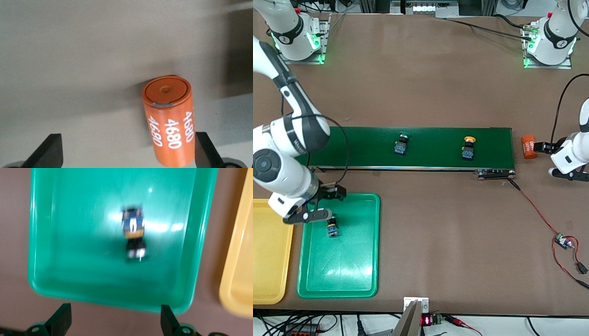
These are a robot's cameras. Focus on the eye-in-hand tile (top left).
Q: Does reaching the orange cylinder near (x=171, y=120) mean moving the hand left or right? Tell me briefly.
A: Pretty sure it's right.
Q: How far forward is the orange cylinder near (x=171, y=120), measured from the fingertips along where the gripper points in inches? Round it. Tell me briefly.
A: Roughly 1 inch.
